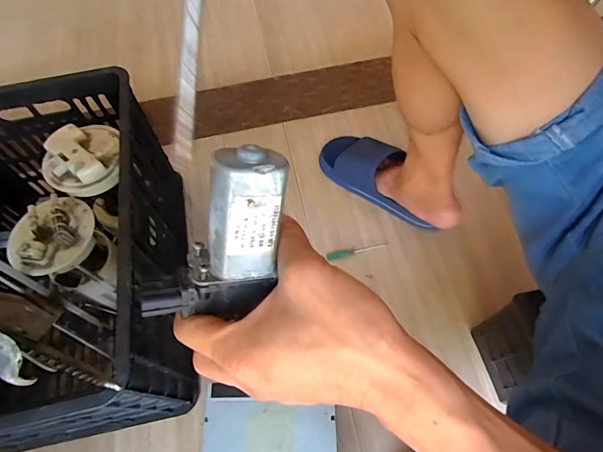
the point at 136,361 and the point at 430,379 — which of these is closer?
the point at 430,379

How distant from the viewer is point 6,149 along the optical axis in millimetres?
678

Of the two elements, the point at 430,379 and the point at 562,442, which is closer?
the point at 430,379

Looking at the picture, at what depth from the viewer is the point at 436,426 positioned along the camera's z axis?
0.179 m

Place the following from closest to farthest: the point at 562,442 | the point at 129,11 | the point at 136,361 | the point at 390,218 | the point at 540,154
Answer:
the point at 562,442, the point at 540,154, the point at 136,361, the point at 390,218, the point at 129,11

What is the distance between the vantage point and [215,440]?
525 mm

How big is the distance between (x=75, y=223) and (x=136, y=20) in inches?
36.08

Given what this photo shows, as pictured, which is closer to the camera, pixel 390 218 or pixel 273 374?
pixel 273 374

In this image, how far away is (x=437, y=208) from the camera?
24.82 inches

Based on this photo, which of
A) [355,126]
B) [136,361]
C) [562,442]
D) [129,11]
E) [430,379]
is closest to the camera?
[430,379]

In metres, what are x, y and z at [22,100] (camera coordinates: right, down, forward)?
(-0.426, -0.191, 0.603)

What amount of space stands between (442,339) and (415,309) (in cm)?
6.5

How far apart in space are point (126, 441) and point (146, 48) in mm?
1124

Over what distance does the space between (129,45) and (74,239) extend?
93.7cm

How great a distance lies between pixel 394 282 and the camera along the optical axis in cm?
73.0

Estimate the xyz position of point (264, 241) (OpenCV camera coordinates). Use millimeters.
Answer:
(-19, 8, 207)

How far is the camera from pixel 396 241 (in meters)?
0.762

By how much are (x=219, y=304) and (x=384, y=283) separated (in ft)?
1.781

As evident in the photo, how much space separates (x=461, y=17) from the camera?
360mm

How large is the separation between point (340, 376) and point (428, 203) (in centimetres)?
48.9

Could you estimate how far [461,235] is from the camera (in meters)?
0.793

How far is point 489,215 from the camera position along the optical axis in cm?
81.4

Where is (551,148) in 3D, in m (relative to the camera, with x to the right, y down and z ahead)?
(0.241, -0.074, 0.381)
